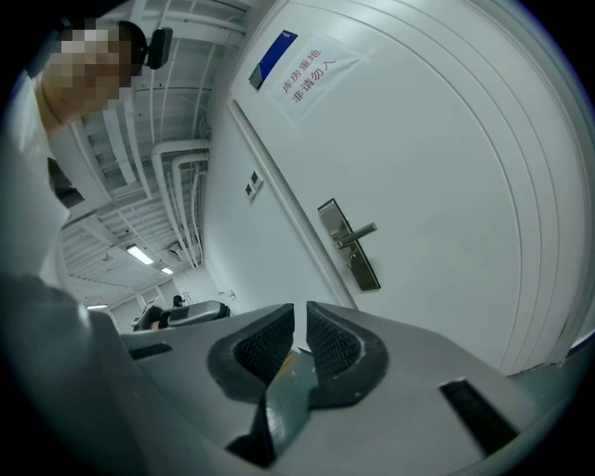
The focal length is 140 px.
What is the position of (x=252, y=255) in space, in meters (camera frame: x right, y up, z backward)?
(-0.411, -0.185, -1.222)

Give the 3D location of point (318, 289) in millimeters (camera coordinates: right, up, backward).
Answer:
(115, -314, -771)

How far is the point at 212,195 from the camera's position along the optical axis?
1.452 m

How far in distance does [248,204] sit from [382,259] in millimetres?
879

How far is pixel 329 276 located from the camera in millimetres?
645

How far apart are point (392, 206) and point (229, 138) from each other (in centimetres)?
110.2

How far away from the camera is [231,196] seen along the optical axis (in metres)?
1.097

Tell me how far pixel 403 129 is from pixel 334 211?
1.041ft

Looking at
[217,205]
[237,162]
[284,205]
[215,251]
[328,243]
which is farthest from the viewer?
[215,251]

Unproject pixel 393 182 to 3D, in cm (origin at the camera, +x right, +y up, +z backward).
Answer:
(25.6, 13.9, -32.4)

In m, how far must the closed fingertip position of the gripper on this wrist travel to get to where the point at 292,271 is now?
0.795

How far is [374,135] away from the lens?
0.308m

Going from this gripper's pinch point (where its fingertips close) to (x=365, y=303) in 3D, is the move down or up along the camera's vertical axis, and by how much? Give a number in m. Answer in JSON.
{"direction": "down", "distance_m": 0.232}

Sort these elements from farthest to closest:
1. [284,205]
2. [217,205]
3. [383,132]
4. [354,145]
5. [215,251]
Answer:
[215,251]
[217,205]
[284,205]
[354,145]
[383,132]

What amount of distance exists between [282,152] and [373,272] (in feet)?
1.908

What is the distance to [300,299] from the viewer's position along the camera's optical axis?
94.5cm

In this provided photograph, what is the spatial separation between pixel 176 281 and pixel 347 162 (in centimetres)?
649.4

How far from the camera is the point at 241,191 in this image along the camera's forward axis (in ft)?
3.181

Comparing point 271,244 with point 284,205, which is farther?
point 271,244

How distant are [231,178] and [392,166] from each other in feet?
3.482

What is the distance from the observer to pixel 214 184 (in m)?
1.305

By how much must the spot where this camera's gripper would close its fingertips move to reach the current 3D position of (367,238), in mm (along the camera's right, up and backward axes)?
(233, 40, -325)

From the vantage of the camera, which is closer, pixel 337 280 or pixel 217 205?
pixel 337 280

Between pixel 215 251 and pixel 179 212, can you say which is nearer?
pixel 179 212

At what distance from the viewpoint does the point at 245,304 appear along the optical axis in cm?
229.9

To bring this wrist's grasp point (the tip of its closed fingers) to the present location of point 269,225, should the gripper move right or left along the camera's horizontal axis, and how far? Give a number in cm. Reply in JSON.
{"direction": "left", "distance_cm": 17.6}

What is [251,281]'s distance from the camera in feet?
5.022
